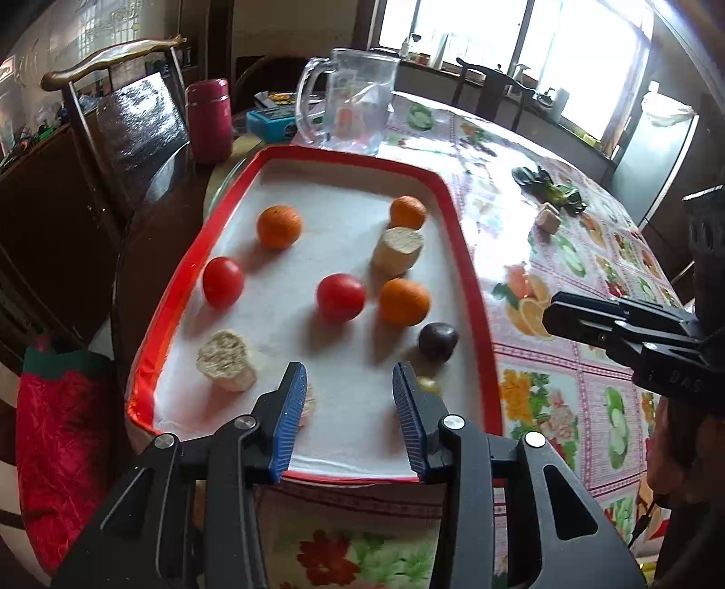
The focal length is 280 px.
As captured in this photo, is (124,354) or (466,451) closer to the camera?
(466,451)

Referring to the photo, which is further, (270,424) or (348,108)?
(348,108)

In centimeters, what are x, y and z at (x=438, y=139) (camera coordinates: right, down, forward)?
(15.6, -27.3, 41.0)

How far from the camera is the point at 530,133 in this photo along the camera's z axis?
117.3 centimetres

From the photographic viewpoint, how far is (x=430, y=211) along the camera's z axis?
0.932 feet

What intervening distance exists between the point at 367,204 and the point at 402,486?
0.249 m

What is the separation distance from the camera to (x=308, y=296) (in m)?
0.197

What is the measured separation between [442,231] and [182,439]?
0.276m

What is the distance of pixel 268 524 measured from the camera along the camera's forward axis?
110 millimetres

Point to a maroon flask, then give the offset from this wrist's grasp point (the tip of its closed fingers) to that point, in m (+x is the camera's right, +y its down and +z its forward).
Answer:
(210,120), offset (-0.200, -0.290, 0.177)

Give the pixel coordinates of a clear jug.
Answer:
(358, 102)

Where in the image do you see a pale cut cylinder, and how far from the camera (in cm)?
(398,252), 20.0 cm

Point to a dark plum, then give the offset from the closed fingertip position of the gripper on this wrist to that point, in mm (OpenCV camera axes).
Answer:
(437, 342), offset (56, -6, 36)

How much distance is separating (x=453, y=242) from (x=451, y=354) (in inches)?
4.52

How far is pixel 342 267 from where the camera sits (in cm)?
21.8

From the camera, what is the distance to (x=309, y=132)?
27.9 centimetres

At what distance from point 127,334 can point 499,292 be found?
336 millimetres

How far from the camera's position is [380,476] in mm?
131

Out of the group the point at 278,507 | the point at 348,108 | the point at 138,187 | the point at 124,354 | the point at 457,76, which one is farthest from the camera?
the point at 457,76

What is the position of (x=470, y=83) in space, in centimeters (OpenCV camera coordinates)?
(65.7, -115.9, 107.2)

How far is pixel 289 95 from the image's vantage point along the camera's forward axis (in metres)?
0.499

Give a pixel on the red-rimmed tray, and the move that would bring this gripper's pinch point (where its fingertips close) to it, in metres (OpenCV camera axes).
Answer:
[471,281], offset (0.095, -0.047, 0.069)
